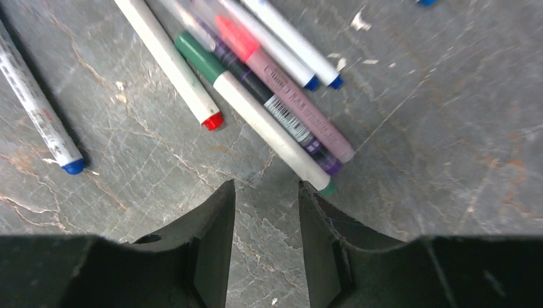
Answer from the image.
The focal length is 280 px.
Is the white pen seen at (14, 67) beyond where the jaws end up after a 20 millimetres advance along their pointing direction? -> yes
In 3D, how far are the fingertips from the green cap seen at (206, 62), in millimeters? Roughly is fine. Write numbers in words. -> seventy-four millimetres
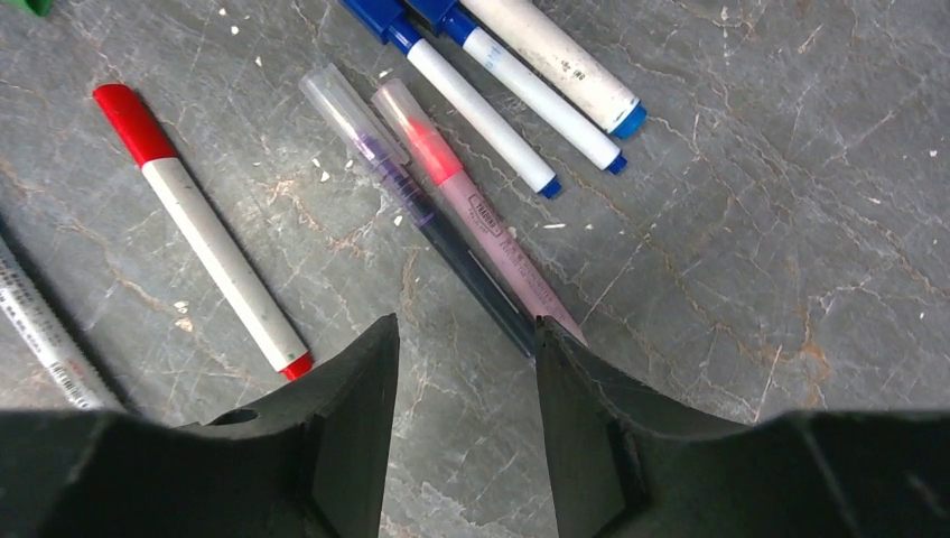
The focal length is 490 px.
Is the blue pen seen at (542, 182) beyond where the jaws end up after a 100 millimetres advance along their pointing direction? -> no
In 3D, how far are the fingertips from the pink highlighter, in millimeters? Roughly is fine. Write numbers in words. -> seventy-seven millimetres
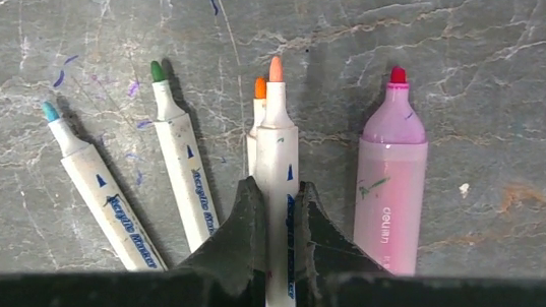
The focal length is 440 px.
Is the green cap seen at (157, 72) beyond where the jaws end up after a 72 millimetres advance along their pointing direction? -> no
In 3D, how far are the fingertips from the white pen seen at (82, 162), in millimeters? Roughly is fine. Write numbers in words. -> seventy-five millimetres
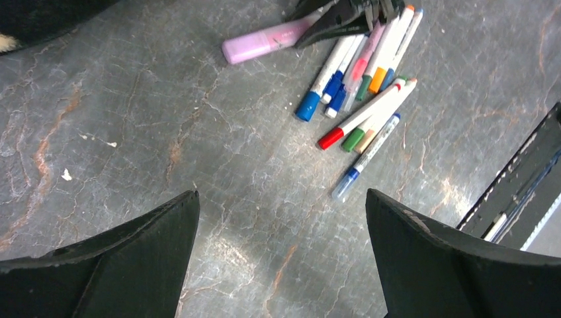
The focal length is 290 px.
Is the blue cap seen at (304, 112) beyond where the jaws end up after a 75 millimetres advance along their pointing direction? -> yes
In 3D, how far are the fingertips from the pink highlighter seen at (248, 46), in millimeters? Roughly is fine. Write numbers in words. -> one hundred ninety millimetres
